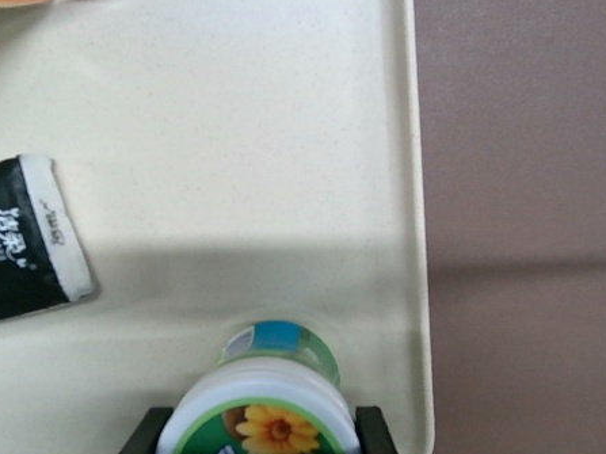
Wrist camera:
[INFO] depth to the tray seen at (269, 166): 20.0 cm.
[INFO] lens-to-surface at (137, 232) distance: 20.5 cm.
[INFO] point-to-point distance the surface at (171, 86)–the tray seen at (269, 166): 4.7 cm.
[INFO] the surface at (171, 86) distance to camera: 19.7 cm.
